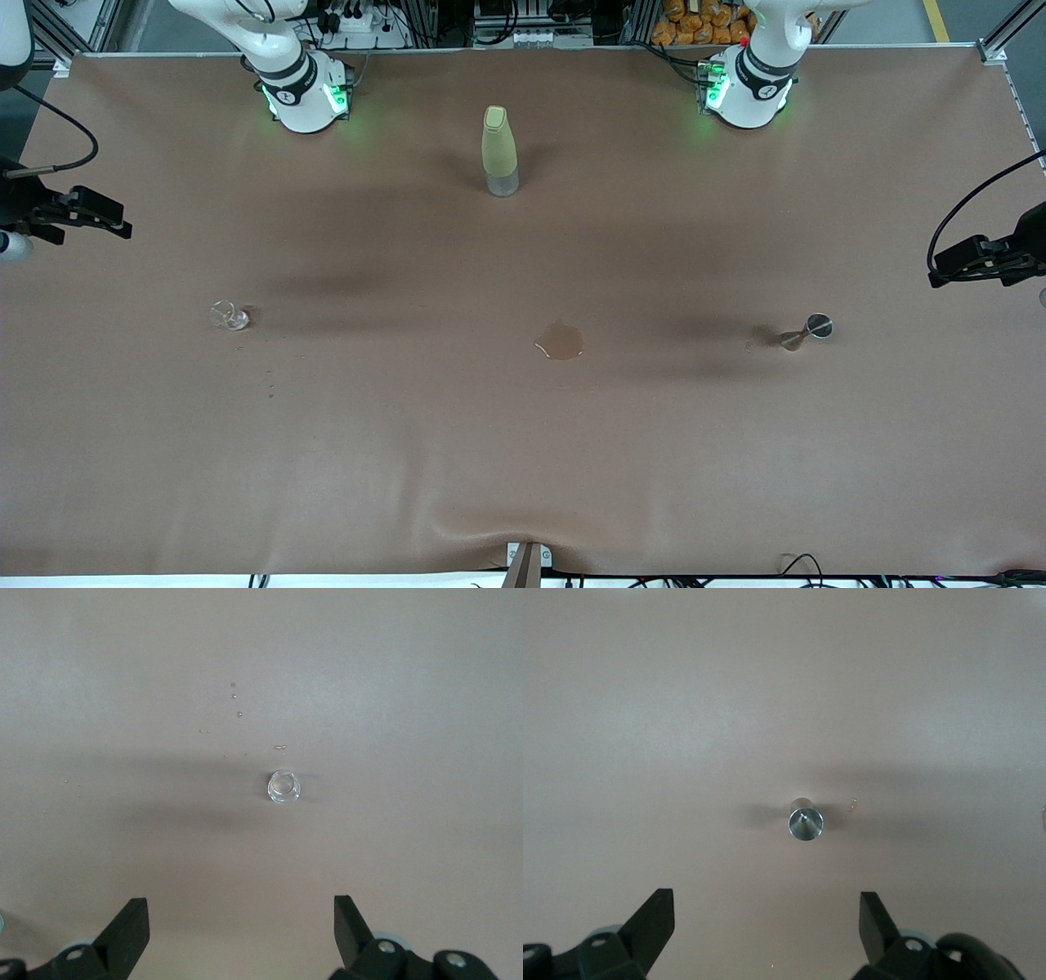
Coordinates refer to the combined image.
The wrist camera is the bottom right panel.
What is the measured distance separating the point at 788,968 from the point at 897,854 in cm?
29.4

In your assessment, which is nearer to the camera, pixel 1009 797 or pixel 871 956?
pixel 871 956

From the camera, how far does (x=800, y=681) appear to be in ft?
1.747

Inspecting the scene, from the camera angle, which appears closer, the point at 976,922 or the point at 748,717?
the point at 748,717

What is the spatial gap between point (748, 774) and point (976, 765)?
39.9cm

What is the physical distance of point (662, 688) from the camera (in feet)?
1.745

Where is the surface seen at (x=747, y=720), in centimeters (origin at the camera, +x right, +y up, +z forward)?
(-6.8, 11.4, 53.9)

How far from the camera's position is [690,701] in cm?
53.5

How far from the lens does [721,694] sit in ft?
1.752

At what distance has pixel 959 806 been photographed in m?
0.559

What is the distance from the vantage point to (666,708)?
0.536m

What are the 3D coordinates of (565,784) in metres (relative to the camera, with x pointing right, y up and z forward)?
(-0.387, 0.007, 0.550)

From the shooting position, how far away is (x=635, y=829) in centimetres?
56.0

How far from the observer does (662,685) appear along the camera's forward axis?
532mm

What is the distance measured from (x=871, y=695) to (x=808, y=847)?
28.3 centimetres

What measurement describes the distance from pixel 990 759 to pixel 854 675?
27.9 centimetres

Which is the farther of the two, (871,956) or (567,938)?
(567,938)
